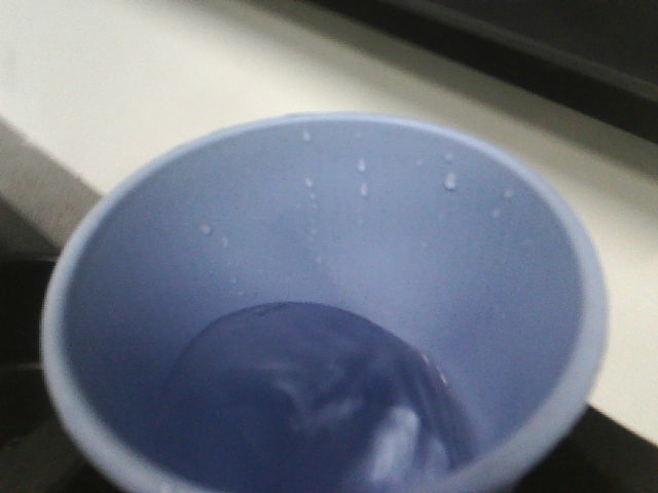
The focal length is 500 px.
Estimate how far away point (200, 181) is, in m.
0.108
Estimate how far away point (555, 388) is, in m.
0.069
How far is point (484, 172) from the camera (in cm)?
10.0
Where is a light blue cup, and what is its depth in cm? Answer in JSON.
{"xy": [403, 223], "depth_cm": 12.1}
